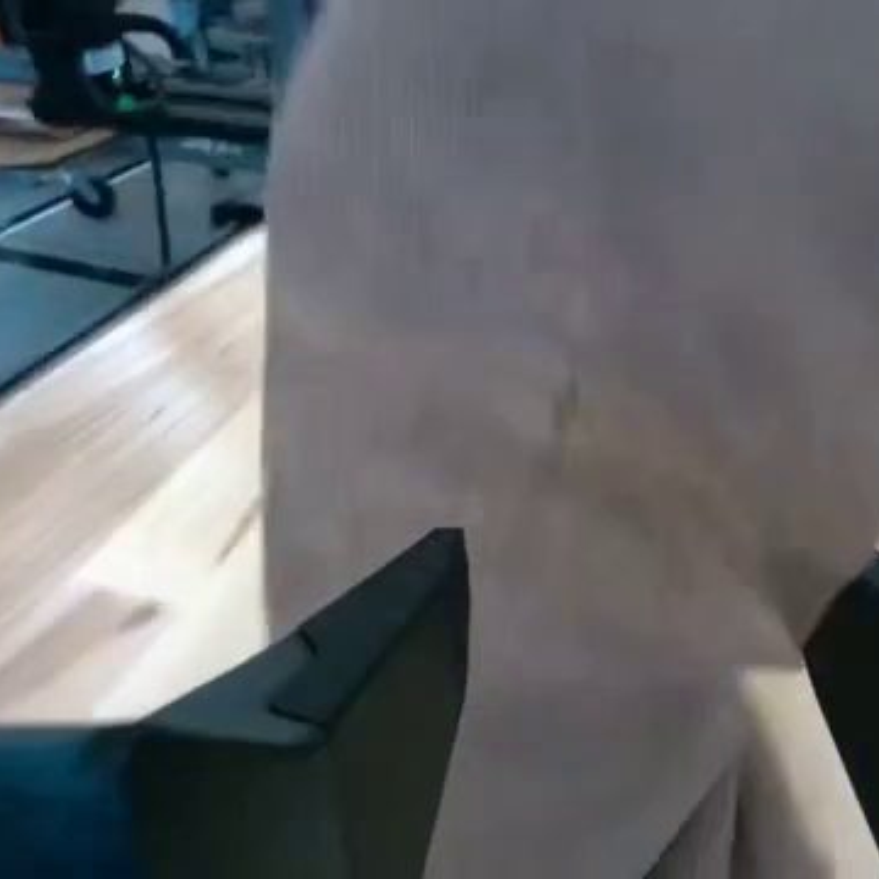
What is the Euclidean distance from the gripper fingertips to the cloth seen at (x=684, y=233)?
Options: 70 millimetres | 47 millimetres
47 millimetres
